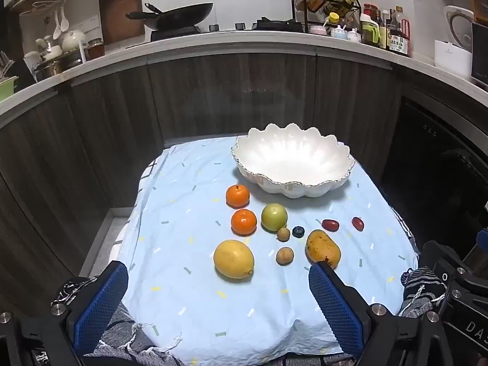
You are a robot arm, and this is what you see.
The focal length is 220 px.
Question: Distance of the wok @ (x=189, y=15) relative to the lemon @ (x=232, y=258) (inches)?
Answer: Roughly 37.6 in in a straight line.

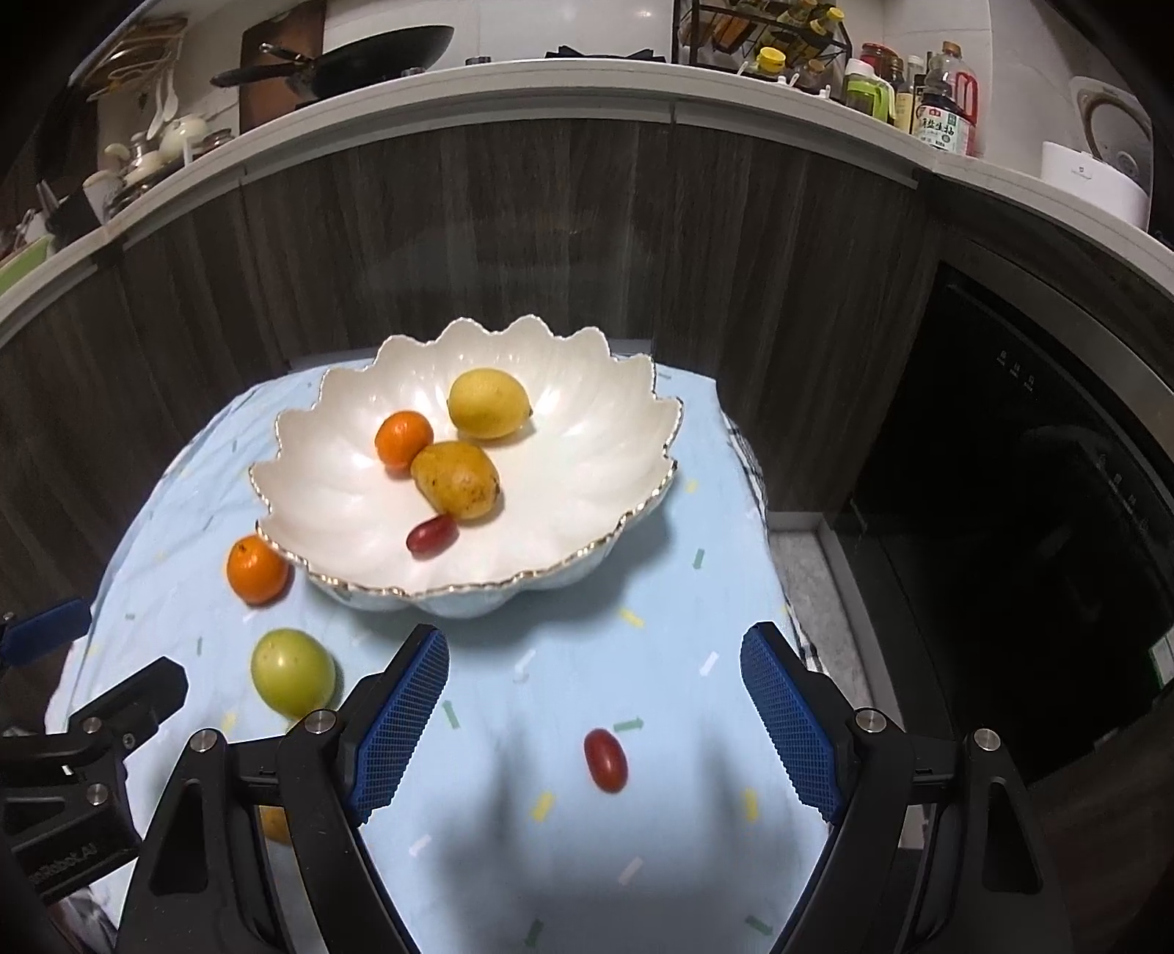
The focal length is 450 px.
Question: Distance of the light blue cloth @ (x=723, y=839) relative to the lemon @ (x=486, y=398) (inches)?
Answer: Roughly 12.1 in in a straight line.

